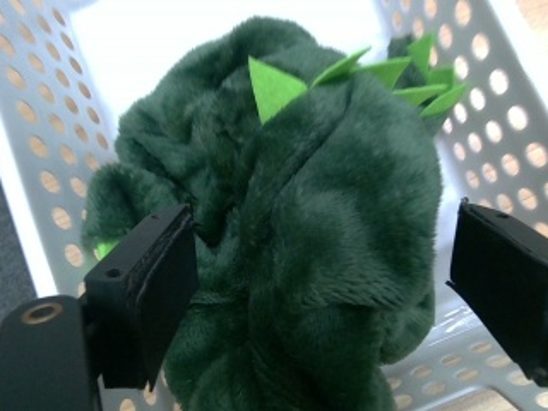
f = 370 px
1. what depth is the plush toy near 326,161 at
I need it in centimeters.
Roughly 10.0 cm.
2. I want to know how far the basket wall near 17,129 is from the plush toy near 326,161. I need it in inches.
4.2 in or so.
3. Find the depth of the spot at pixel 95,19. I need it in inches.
7.9 in from the camera.
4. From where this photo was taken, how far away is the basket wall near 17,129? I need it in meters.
About 0.130 m.
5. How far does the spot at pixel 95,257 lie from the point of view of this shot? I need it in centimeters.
Close to 13.6 cm.
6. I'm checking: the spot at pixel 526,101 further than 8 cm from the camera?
Yes
